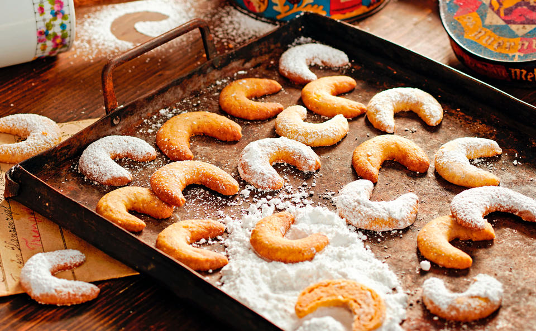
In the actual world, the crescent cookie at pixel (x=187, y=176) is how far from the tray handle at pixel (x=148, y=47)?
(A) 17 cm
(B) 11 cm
(B)
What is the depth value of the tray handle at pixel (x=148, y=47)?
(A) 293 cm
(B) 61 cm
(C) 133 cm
(B)
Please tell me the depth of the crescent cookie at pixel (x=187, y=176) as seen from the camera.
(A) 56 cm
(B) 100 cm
(A)
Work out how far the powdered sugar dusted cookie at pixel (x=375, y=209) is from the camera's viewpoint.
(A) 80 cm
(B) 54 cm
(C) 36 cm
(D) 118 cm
(B)
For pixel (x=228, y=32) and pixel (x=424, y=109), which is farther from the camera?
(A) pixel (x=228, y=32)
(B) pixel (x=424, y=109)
(A)
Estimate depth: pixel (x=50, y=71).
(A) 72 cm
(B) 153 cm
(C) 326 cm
(A)
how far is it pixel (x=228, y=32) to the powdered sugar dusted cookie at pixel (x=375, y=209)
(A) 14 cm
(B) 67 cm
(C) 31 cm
(C)
